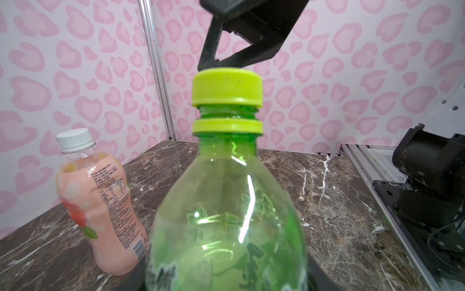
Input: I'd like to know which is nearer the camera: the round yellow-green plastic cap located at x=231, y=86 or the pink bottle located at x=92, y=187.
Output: The round yellow-green plastic cap
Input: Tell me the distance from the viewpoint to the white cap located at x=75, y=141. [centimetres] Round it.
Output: 18 centimetres
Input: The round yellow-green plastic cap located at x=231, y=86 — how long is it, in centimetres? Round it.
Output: 3 centimetres
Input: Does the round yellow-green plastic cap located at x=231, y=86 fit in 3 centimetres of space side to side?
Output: Yes
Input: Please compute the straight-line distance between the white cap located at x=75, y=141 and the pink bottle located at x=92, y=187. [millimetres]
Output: 53 millimetres
